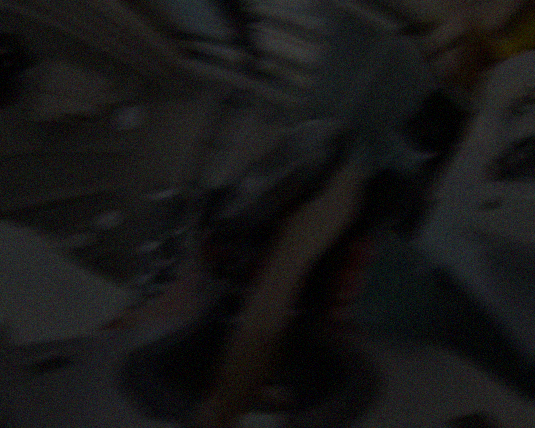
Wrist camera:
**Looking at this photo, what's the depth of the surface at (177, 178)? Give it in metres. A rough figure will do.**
5.4 m.

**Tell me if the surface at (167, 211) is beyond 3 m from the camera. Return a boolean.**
True

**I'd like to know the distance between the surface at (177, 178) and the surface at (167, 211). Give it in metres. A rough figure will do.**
1.7 m.

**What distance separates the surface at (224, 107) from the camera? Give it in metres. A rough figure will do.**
4.8 m.

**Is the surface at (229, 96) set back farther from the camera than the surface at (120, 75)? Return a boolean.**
True

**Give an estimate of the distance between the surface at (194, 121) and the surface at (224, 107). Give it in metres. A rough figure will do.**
1.0 m.

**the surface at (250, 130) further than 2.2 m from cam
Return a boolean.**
True

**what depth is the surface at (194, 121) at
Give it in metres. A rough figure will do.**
5.0 m.

